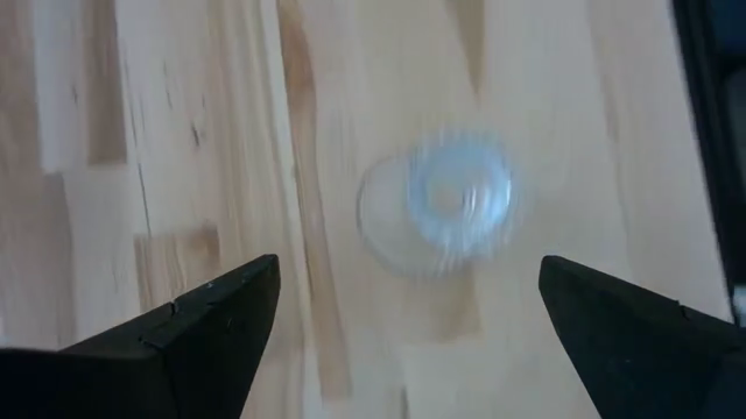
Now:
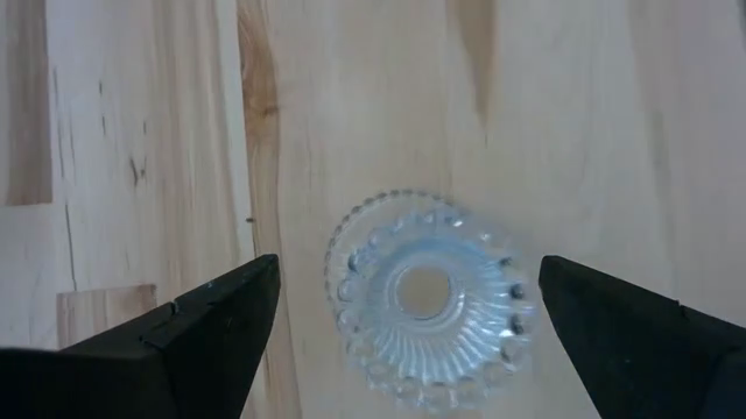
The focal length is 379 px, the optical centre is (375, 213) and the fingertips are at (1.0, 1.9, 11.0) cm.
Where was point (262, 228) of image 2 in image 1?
[305, 184]
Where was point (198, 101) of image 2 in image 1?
[248, 79]
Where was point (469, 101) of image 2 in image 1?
[465, 75]
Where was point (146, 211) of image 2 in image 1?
[207, 167]
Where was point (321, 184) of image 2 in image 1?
[351, 145]
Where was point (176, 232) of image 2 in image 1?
[233, 185]
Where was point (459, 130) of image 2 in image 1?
[458, 98]
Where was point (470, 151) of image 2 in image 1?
[467, 115]
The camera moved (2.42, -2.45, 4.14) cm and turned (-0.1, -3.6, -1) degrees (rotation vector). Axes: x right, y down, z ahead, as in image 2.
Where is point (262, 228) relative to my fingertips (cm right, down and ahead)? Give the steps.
Same point in image 1: (305, 184)
Lens distortion: small
With the camera's turn undone = (305, 184) rotated by (0.1, 3.6, 1) degrees = (330, 183)
Shift in x = 330 - 262 = 68 px
Pixels from centre = 330 - 375 = -45 px
Depth = (focal length × move right - pixels from centre × move ahead) / shift = (379 × 2.42 - (-45) × 4.14) / 68 = (917.18 - (-186.3)) / 68 = 1103.48 / 68 = 16.2 cm
Right of the camera = (x - centre x) × depth / focal length = (262 - 375) × 16.2 / 379 = -4.8 cm
Down from the camera = (y - centre y) × depth / focal length = (228 - 213) × 16.2 / 379 = 0.6 cm
From the fingertips = (right, down, depth) - fingertips = (-4.8, 0.6, 16.2) - (1.0, 1.9, 11.0) = (-5.8, -1.3, 5.2) cm
Between the fingers? no
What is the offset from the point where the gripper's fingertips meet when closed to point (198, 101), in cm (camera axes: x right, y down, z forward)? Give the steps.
Same point in image 1: (248, 79)
Lens distortion: small
With the camera's turn undone = (248, 79) rotated by (0.1, 3.6, 1) degrees = (276, 79)
Shift in x = 276 - 198 = 78 px
Pixels from centre = 276 - 375 = -99 px
Depth = (focal length × move right - pixels from centre × move ahead) / shift = (379 × 2.42 - (-99) × 4.14) / 78 = (917.18 - (-409.86)) / 78 = 1327.04 / 78 = 17.0 cm
Right of the camera = (x - centre x) × depth / focal length = (198 - 375) × 17.0 / 379 = -7.9 cm
Down from the camera = (y - centre y) × depth / focal length = (101 - 213) × 17.0 / 379 = -5.0 cm
From the fingertips = (right, down, depth) - fingertips = (-7.9, -5.0, 17.0) - (1.0, 1.9, 11.0) = (-8.9, -6.9, 6.0) cm
Between the fingers? no
